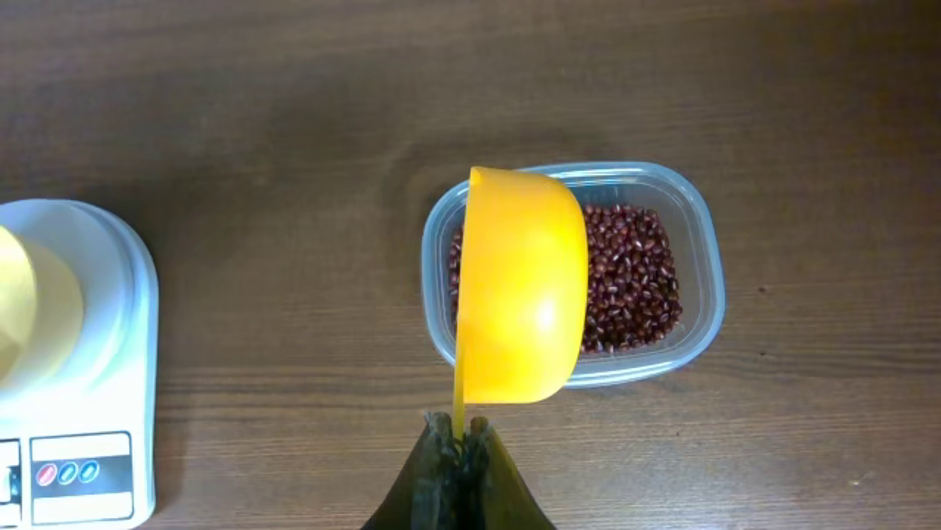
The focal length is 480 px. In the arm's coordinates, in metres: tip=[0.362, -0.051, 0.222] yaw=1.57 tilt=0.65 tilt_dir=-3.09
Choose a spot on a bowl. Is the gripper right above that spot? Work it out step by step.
Bowl: pixel (644, 184)
Spot straight below the gripper: (481, 392)
Offset right in the picture ~ 0.094 m
Offset up in the picture ~ 0.117 m
Picture right, in the arm's axes = (cos(yaw), sin(yaw)) = (cos(1.57), sin(1.57)) = (0.001, 1.000)
Picture up, in the arm's axes = (-sin(yaw), cos(yaw)) = (-1.000, 0.001)
Move = offset right * picture right + offset up * picture up = 0.094 * (0.001, 1.000) + 0.117 * (-1.000, 0.001) = (-0.117, 0.094) m
New position = tip + move = (0.362, -0.051) + (-0.117, 0.094) = (0.245, 0.043) m
Distance to move = sqrt((-0.117)**2 + 0.094**2) = 0.150 m
Lined up (within 0.02 m)? 0.150 >= 0.02, so no
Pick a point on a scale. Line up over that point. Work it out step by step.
Scale: pixel (77, 417)
Spot straight below the gripper: (481, 392)
Offset right in the picture ~ -0.263 m
Offset up in the picture ~ -0.017 m
Picture right, in the arm's axes = (cos(yaw), sin(yaw)) = (cos(1.57), sin(1.57)) = (0.001, 1.000)
Picture up, in the arm's axes = (-sin(yaw), cos(yaw)) = (-1.000, 0.001)
Move = offset right * picture right + offset up * picture up = -0.263 * (0.001, 1.000) + (-0.017) * (-1.000, 0.001) = (0.017, -0.263) m
New position = tip + move = (0.362, -0.051) + (0.017, -0.263) = (0.379, -0.314) m
Distance to move = sqrt(0.017**2 + (-0.263)**2) = 0.264 m
Lined up before the move (within 0.02 m)? 0.264 >= 0.02, so no
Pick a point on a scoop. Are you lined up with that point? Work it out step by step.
Scoop: pixel (524, 252)
Spot straight below the gripper: (481, 392)
Offset right in the picture ~ 0.012 m
Offset up in the picture ~ 0.036 m
Picture right, in the arm's axes = (cos(yaw), sin(yaw)) = (cos(1.57), sin(1.57)) = (0.001, 1.000)
Picture up, in the arm's axes = (-sin(yaw), cos(yaw)) = (-1.000, 0.001)
Move = offset right * picture right + offset up * picture up = 0.012 * (0.001, 1.000) + 0.036 * (-1.000, 0.001) = (-0.036, 0.012) m
New position = tip + move = (0.362, -0.051) + (-0.036, 0.012) = (0.326, -0.039) m
Distance to move = sqrt((-0.036)**2 + 0.012**2) = 0.038 m
Lined up (within 0.02 m)? 0.038 >= 0.02, so no
